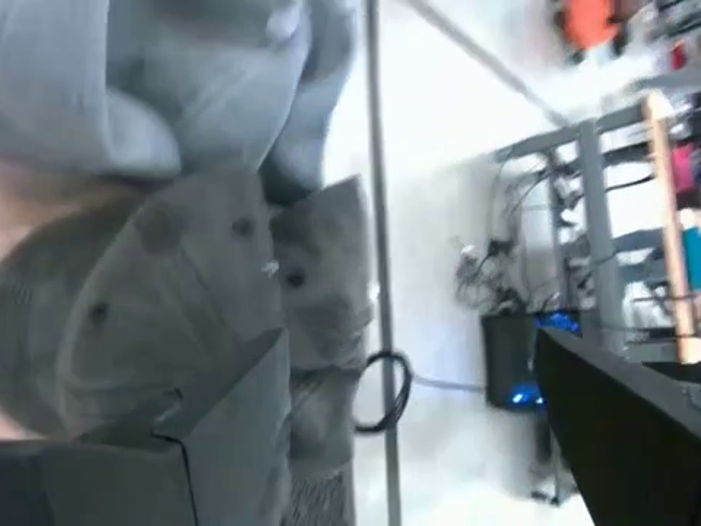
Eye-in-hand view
Compare the spot at pixel 332,285 with the spot at pixel 421,354: which one is closer to the camera?
The spot at pixel 332,285, I think.
Hey, which is nearer the camera, the spot at pixel 434,500 or the spot at pixel 618,195?
It's the spot at pixel 434,500.
I'm wondering how far the spot at pixel 332,285 is from the spot at pixel 618,195.
My estimate is 10 feet.
In terms of distance to the camera, which is greater: the spot at pixel 151,355 or the spot at pixel 636,181?
The spot at pixel 636,181 is further away.
The spot at pixel 44,91 closer than 0.25 feet to the lens?
Nope.
